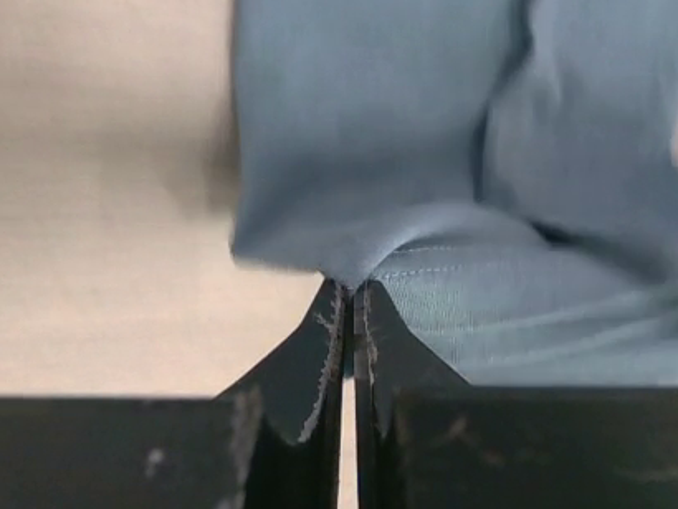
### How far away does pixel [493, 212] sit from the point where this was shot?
~24.1 cm

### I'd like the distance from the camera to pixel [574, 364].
~21.7 cm

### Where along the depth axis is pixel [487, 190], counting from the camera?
~26.0 cm

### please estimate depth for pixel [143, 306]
~21.8 cm

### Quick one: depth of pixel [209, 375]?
~23.9 cm

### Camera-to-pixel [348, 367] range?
~9.8 cm

